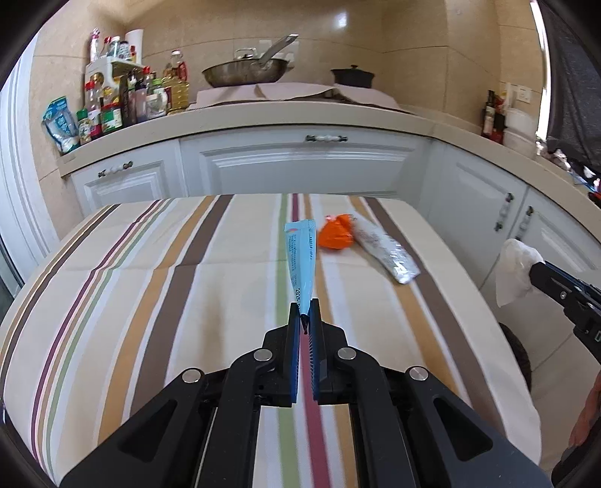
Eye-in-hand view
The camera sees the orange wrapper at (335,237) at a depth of 0.274 m.
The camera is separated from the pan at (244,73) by 0.552 m.
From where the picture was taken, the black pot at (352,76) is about 0.690 m away.
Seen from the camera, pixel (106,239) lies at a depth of 0.304 m.
